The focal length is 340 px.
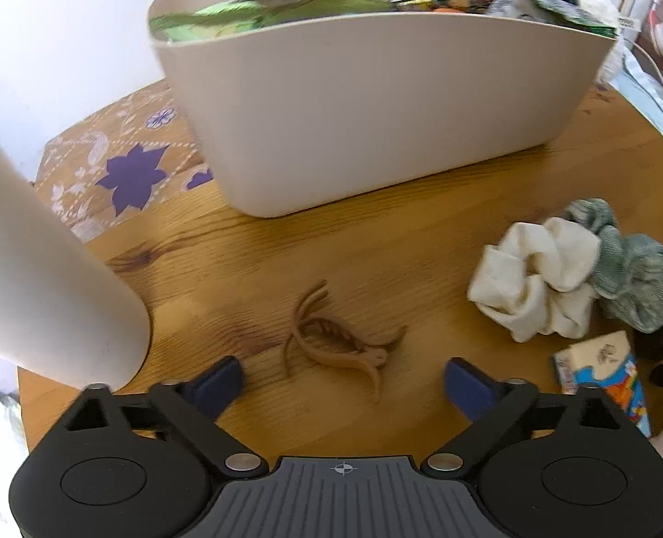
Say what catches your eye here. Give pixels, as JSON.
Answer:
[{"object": "cream storage bin", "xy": [369, 109]}, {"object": "white bottle", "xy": [47, 274]}]

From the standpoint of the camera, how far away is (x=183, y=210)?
0.197m

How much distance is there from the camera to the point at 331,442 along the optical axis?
140mm

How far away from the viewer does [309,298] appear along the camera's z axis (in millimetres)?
168

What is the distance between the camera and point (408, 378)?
0.153 meters

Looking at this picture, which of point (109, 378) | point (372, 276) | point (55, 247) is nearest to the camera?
point (55, 247)

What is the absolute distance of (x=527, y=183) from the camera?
0.696ft

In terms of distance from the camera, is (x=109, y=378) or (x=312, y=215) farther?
(x=312, y=215)

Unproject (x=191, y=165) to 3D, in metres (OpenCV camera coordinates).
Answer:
(-0.099, -0.074, 0.219)

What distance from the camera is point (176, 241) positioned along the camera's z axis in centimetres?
18.5

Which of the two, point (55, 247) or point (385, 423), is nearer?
point (55, 247)

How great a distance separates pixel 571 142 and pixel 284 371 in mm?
305

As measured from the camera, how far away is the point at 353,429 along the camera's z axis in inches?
5.60

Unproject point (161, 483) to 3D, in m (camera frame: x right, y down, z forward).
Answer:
(-0.032, 0.039, 0.048)

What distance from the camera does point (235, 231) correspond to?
0.620ft

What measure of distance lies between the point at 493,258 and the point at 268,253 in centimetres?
11.6

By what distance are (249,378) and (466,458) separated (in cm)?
11.5
